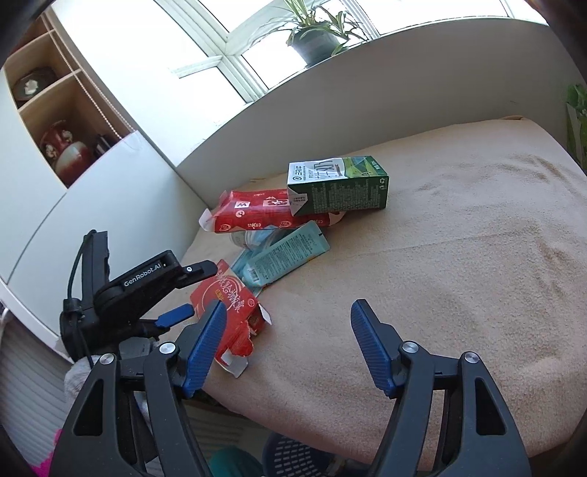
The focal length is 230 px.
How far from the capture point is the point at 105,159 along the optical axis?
44.7 centimetres

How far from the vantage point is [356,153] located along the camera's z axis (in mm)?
372

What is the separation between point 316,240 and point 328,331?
4.07 inches

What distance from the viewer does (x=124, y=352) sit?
0.135 m

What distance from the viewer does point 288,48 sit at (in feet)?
2.793

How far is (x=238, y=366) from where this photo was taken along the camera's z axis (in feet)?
0.620

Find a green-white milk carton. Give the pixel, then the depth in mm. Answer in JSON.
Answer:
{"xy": [338, 189], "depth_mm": 219}

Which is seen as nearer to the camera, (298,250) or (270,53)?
(298,250)

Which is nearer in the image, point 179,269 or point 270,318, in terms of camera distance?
point 179,269

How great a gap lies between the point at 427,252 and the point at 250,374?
7.59 inches

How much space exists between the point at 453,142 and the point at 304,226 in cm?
24.8

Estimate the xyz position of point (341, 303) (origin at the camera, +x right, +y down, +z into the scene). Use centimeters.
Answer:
(4.5, 5.1, 18.4)

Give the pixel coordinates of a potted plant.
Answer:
(315, 40)

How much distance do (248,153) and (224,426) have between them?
1.020 metres

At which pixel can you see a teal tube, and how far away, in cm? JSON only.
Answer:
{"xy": [286, 257], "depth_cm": 24.8}

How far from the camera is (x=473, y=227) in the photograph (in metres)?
0.148

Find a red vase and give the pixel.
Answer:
[66, 154]

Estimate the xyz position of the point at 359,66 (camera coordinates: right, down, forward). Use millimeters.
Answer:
(126, -317, 297)

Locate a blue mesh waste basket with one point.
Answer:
(293,455)

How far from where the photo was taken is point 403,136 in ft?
1.190

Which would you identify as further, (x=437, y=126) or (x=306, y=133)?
(x=306, y=133)

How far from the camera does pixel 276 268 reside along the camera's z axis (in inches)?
9.85
